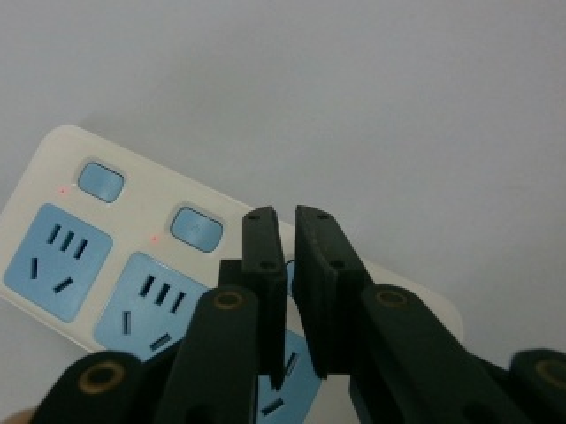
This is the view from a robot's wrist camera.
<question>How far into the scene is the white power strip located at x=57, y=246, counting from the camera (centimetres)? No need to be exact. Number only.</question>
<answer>14</answer>
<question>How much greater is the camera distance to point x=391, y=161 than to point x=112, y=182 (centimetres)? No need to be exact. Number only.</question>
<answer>2</answer>
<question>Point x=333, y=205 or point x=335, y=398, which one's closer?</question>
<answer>point x=335, y=398</answer>
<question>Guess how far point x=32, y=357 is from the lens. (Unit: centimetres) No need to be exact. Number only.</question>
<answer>16</answer>
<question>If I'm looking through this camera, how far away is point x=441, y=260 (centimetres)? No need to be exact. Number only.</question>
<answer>16</answer>
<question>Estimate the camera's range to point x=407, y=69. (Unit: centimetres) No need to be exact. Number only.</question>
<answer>17</answer>
